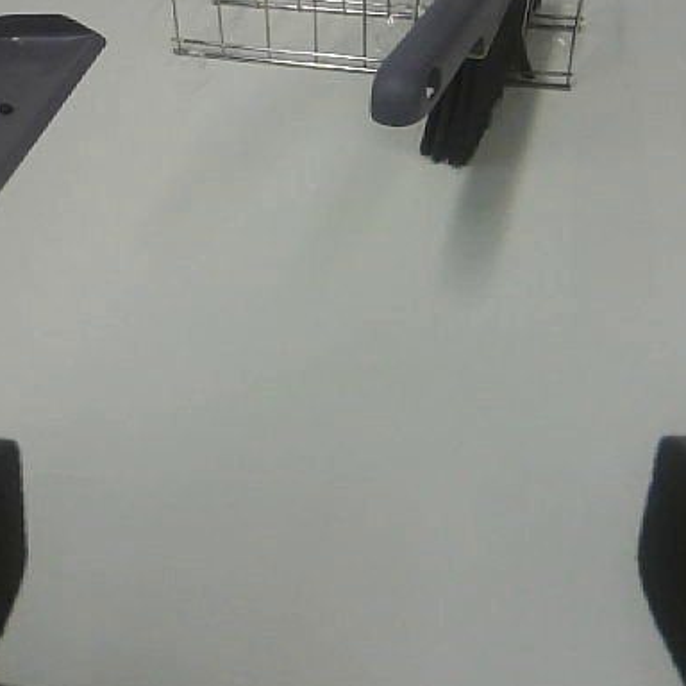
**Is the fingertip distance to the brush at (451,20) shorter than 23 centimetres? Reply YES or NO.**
NO

